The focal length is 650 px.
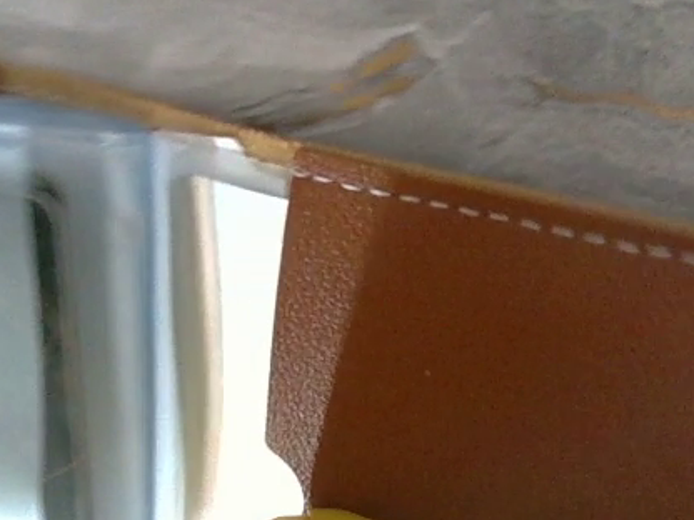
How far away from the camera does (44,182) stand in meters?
0.076

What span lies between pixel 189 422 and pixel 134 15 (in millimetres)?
52

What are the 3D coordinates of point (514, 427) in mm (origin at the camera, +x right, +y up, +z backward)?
(19, -20, -76)

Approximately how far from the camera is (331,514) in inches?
3.39

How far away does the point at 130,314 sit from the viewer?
81 mm

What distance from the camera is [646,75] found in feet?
0.231

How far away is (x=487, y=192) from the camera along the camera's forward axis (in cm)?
7.1

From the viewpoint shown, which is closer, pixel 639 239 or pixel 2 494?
pixel 639 239

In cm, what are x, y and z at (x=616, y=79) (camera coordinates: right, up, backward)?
(2.8, 1.9, -7.1)

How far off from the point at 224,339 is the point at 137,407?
17mm

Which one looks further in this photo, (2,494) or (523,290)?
(2,494)

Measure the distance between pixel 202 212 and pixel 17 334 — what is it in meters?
0.030

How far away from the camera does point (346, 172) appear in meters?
0.073

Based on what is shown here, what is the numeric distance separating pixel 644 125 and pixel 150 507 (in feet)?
0.266

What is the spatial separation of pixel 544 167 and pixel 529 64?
11 millimetres

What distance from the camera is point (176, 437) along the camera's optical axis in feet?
0.286

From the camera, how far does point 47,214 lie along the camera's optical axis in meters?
0.077

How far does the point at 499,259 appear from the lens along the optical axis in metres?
0.071

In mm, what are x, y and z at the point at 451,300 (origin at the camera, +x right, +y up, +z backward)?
(11, -5, -73)
